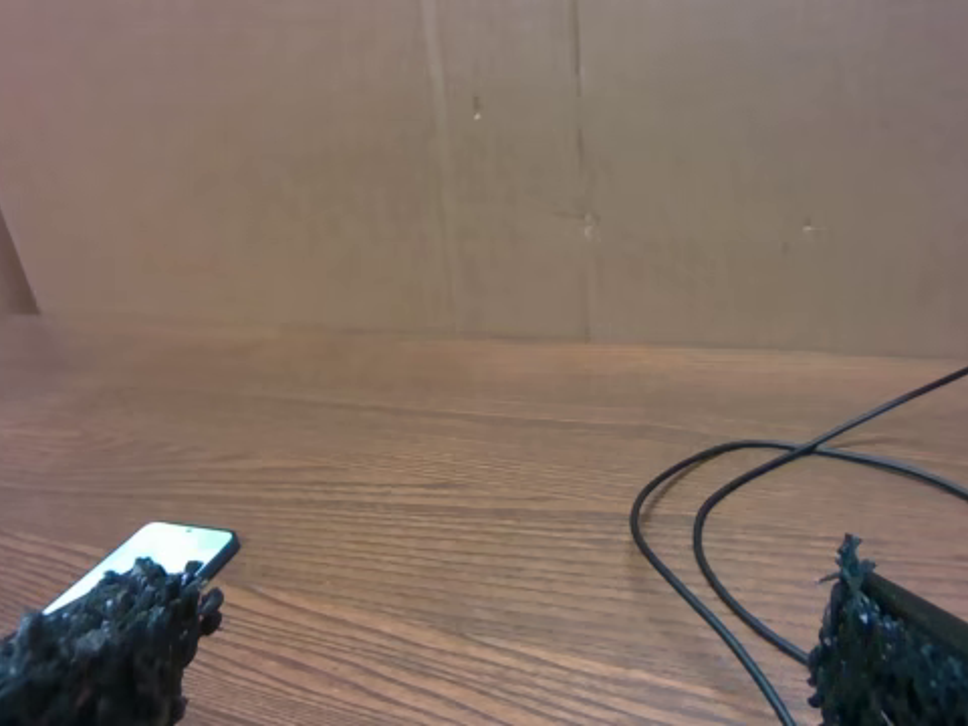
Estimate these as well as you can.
gripper approach distance the phone at (x=172, y=545) (mm) ... 251
the phone at (x=172, y=545) sideways correction (mm) ... 217 to the left
